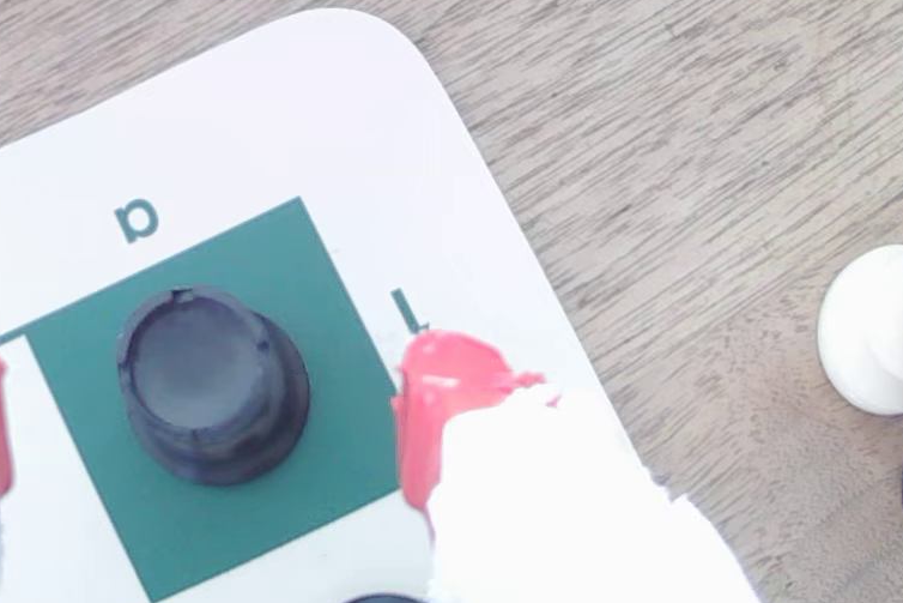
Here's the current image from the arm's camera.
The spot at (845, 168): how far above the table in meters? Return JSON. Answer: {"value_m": 0.000}
